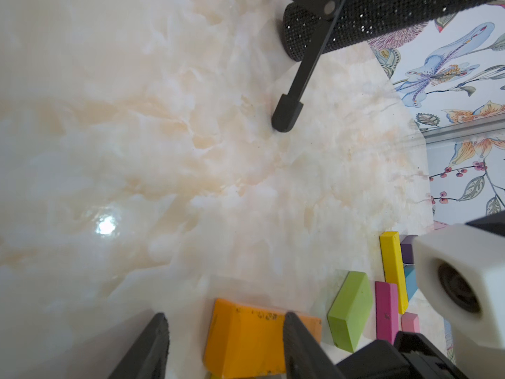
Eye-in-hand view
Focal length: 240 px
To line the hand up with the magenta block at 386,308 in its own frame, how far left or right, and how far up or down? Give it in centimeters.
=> 17.7 centimeters to the right; 13.7 centimeters down.
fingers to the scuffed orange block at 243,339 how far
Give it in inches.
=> 0.8 inches.
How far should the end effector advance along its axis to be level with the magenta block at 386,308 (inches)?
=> 4.7 inches.
